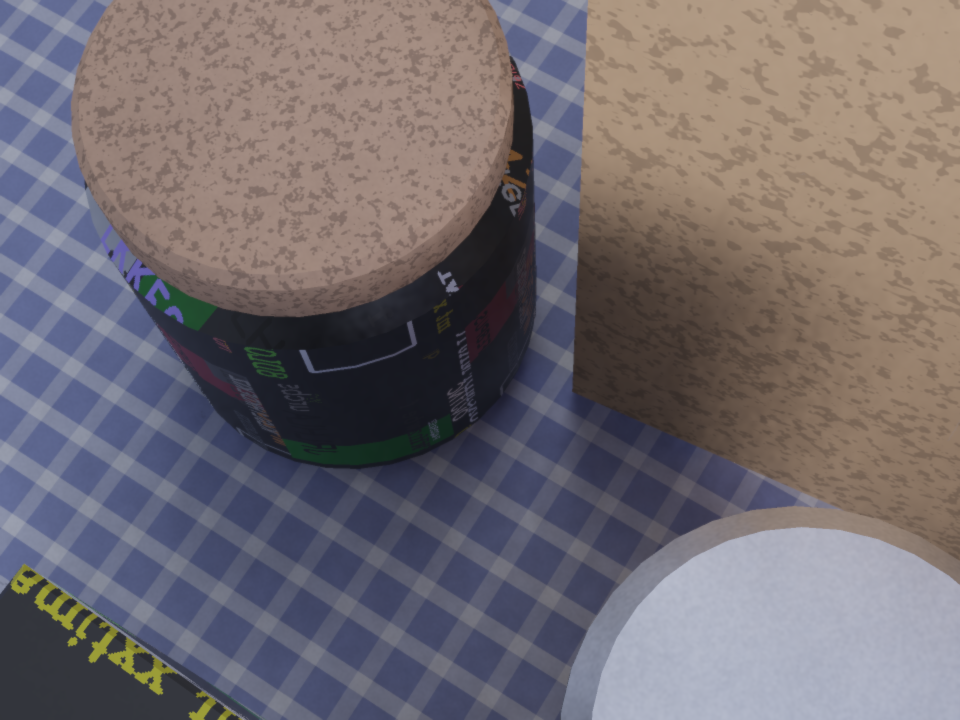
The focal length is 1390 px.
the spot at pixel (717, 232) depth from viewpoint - 223 mm.
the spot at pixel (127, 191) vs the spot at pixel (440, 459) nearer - The spot at pixel (127, 191).
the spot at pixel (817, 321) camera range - 234 mm.
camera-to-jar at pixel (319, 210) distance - 233 mm.
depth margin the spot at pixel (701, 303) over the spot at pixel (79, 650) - 103 mm.
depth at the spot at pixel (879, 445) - 269 mm.
